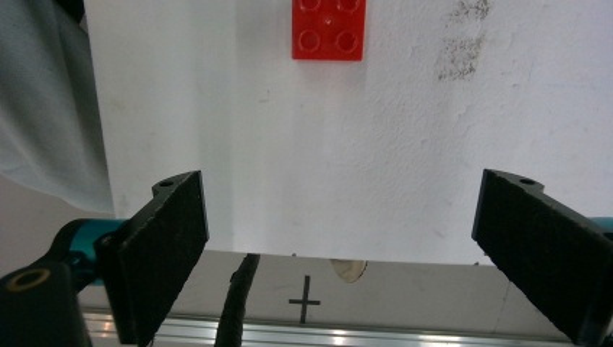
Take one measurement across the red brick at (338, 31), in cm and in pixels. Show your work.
True size ~ 3.1 cm
Endpoints: (292, 31), (363, 31)
Size in the image = 363 - 292 = 71 px
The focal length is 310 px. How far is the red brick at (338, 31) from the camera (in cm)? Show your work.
Depth = focal length * true size / size in the image = 310 * 3.1 / 71 = 13.5 cm
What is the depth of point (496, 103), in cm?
19.2
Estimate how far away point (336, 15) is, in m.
0.14
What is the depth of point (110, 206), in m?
0.32
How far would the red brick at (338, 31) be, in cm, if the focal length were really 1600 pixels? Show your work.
Depth = focal length * true size / size in the image = 1600 * 3.1 / 71 = 69.9 cm
